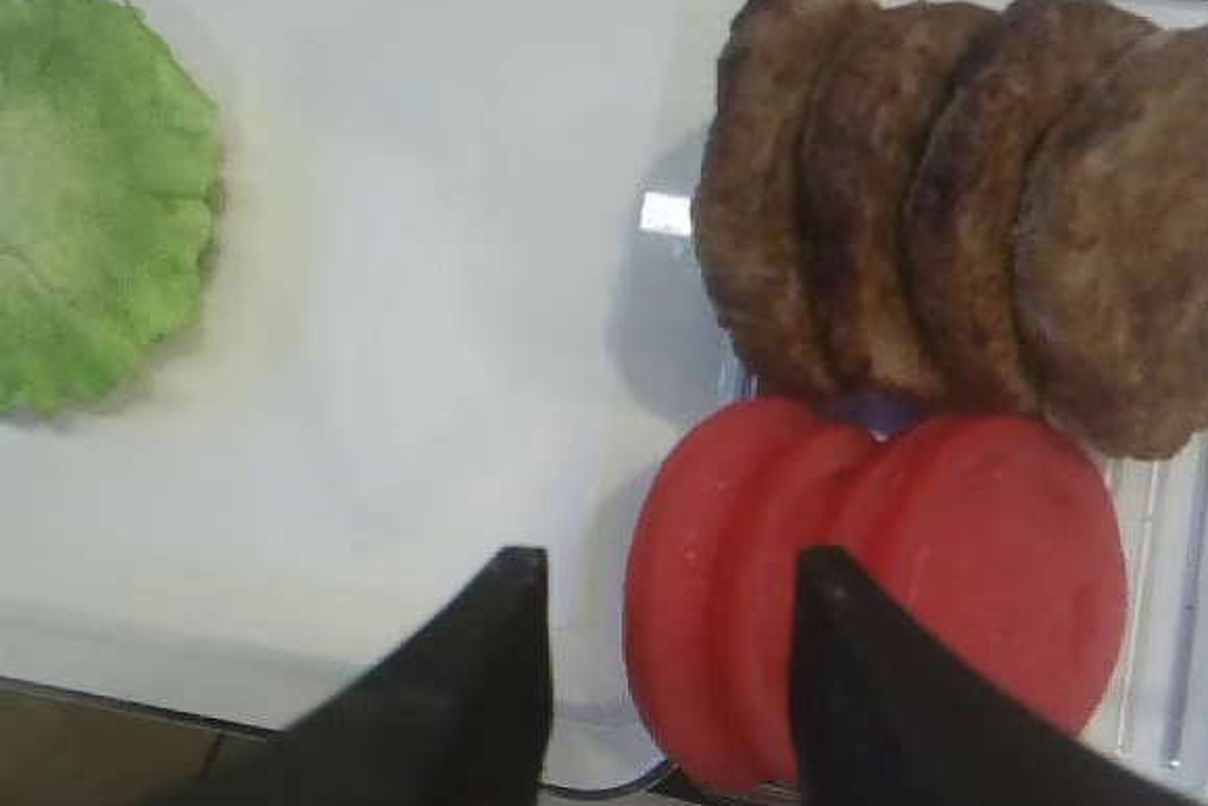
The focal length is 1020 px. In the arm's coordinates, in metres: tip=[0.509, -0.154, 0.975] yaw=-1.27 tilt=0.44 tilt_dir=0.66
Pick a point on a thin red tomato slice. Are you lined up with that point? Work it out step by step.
Thin red tomato slice: at (716, 460)
Where the gripper would land: (731, 552)
Offset right in the picture ≈ -0.004 m
Offset up in the picture ≈ 0.018 m
Picture right, in the arm's axes = (cos(yaw), sin(yaw)) = (cos(-1.27), sin(-1.27)) = (0.296, -0.955)
Picture up, in the arm's axes = (-sin(yaw), cos(yaw)) = (0.955, 0.296)
Move = offset right × picture right + offset up × picture up = -0.004 × (0.296, -0.955) + 0.018 × (0.955, 0.296) = (0.016, 0.009) m
Target = tip + move = (0.509, -0.154) + (0.016, 0.009) = (0.525, -0.145) m
Length of the move = √(0.016² + 0.009²) = 0.018 m
Lined up (within 0.02 m)? 0.018 < 0.02, so yes
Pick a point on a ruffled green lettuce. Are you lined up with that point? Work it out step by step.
Ruffled green lettuce: at (109, 132)
Where the gripper would land: (731, 552)
Offset right in the picture ≈ -0.173 m
Offset up in the picture ≈ 0.103 m
Picture right, in the arm's axes = (cos(yaw), sin(yaw)) = (cos(-1.27), sin(-1.27)) = (0.296, -0.955)
Picture up, in the arm's axes = (-sin(yaw), cos(yaw)) = (0.955, 0.296)
Move = offset right × picture right + offset up × picture up = -0.173 × (0.296, -0.955) + 0.103 × (0.955, 0.296) = (0.047, 0.196) m
Target = tip + move = (0.509, -0.154) + (0.047, 0.196) = (0.556, 0.042) m
Length of the move = √(0.047² + 0.196²) = 0.202 m
Lined up (within 0.02 m)? 0.202 ≥ 0.02, so no
